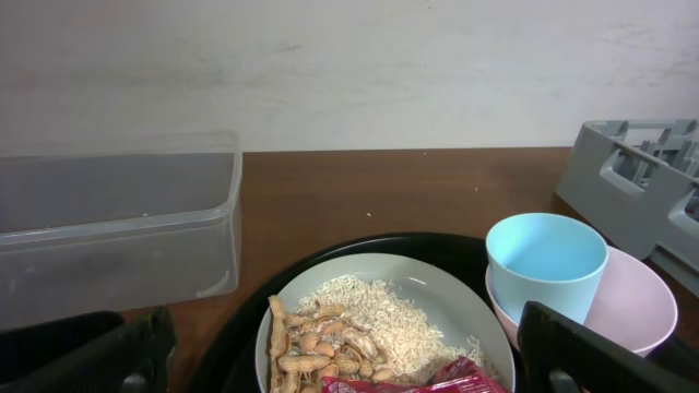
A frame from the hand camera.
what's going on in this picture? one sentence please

a gripper is over a brown table with a plate of peanuts, rice and a red packet on a black tray, along with a light blue cup, a pink cup or bowl, a clear plastic container and a grey rack.

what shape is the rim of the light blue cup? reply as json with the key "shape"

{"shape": "round"}

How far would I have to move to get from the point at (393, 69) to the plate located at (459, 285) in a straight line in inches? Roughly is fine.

around 15 in

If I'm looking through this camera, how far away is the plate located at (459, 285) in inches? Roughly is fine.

around 12 in

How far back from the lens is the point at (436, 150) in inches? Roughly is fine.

around 25 in

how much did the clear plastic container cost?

can't tell from the photo

